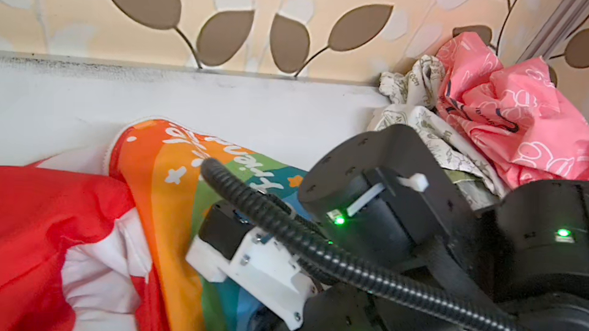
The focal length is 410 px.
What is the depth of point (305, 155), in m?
0.546
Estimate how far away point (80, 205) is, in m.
0.314
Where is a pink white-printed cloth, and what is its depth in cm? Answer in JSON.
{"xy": [501, 104], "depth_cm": 57.8}
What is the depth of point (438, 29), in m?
0.721
